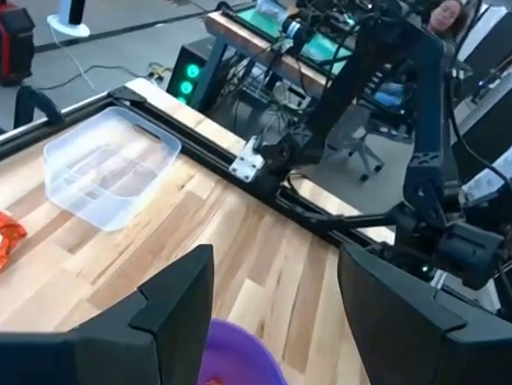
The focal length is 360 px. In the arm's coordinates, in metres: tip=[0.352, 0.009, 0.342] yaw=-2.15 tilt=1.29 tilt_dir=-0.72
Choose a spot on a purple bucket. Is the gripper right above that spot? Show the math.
Purple bucket: at (236, 372)
Where the gripper would land: below the picture
Error right in the picture: about 0.108 m
Error up in the picture: about 0.118 m
Picture right, in the arm's axes = (cos(yaw), sin(yaw)) = (cos(-2.15), sin(-2.15)) = (-0.547, -0.837)
Picture up, in the arm's axes = (-sin(yaw), cos(yaw)) = (0.837, -0.547)
Move = error right * picture right + error up * picture up = 0.108 * (-0.547, -0.837) + 0.118 * (0.837, -0.547) = (0.040, -0.155) m
New position = tip + move = (0.352, 0.009) + (0.040, -0.155) = (0.392, -0.146) m
Distance to move = sqrt(0.040^2 + (-0.155)^2) = 0.160 m
Lined up (within 0.02 m)? 0.160 >= 0.02, so no
